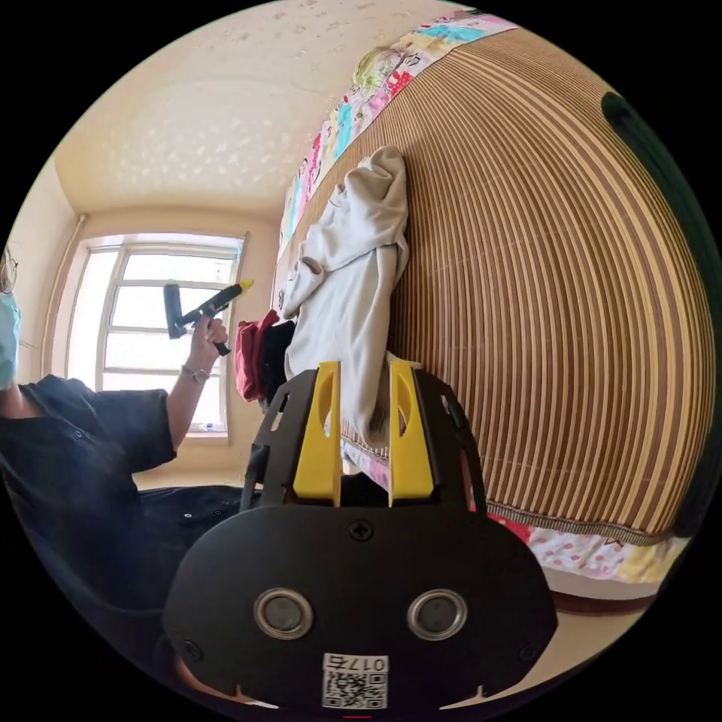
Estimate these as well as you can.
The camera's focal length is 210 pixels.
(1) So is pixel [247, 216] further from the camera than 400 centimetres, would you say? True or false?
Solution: False
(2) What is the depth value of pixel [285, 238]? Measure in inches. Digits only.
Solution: 49
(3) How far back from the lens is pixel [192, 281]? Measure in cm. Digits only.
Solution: 164
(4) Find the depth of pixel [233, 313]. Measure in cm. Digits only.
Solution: 171
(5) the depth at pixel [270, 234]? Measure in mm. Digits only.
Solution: 1755
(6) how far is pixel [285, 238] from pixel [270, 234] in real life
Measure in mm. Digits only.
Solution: 799
